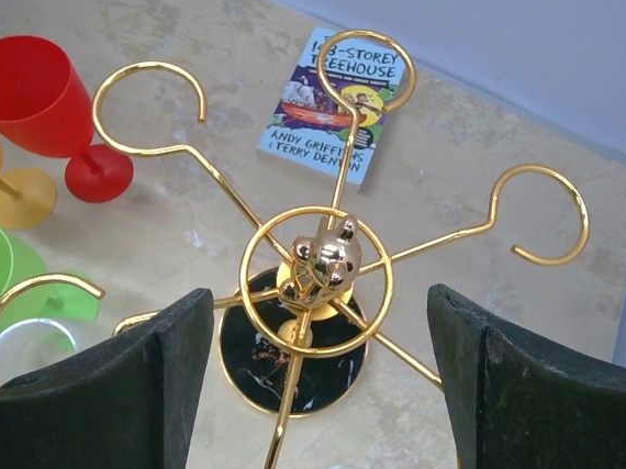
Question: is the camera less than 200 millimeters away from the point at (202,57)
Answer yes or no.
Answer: no

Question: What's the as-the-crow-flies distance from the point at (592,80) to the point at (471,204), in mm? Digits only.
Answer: 213

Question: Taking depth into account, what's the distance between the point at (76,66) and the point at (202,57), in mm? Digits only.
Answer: 155

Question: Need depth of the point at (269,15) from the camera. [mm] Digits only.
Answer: 592

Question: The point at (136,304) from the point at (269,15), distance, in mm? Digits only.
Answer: 416

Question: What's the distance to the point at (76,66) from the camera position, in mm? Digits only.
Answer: 542

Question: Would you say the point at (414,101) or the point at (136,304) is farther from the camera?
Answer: point at (414,101)

